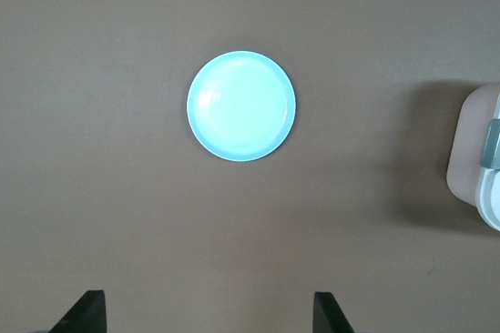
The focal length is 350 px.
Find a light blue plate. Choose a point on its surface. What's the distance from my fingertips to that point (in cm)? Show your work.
Where the fingertips would meet: pixel (209, 311), depth ≈ 16.4 cm
Light blue plate: pixel (241, 96), depth ≈ 61.2 cm
Ahead = object depth − fingertip depth = 61.2 − 16.4 = 44.8 cm
Right of the fingertips ≈ 2.8 cm
Down from the fingertips ≈ -20.4 cm
Distance = √(ahead² + right² + down²) = √(44.8² + 2.8² + (-20.4)²) = 49.3 cm
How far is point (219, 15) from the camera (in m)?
0.598
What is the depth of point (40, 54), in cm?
62.6
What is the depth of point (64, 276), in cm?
69.3
